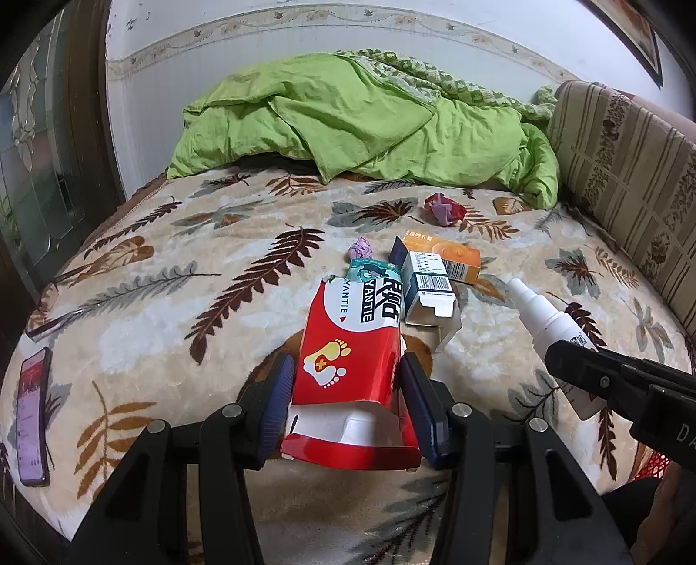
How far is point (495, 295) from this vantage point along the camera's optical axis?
27.4 cm

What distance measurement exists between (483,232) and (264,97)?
52.8 cm

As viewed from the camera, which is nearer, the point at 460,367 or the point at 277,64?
the point at 460,367

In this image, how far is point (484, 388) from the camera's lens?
18.0 centimetres

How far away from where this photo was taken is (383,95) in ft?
1.70

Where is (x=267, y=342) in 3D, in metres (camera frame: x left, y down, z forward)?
(0.065, 0.043, 0.210)

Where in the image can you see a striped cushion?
(630,174)

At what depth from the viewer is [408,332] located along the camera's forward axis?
230mm

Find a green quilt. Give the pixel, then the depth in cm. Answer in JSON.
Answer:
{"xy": [370, 122], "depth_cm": 49.9}

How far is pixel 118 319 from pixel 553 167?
36.50 inches

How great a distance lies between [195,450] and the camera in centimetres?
6.0

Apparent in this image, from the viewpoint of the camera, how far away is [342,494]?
12.2 centimetres

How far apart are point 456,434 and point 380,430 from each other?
4.2 cm

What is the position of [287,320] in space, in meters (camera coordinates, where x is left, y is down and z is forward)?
(0.053, 0.027, 0.233)

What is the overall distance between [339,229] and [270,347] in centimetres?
21.1

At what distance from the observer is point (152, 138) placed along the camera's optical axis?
0.70 m

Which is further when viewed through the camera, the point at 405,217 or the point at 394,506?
the point at 405,217

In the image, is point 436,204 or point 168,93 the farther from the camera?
point 168,93

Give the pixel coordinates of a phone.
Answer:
[33, 409]

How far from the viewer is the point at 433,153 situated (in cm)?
55.9
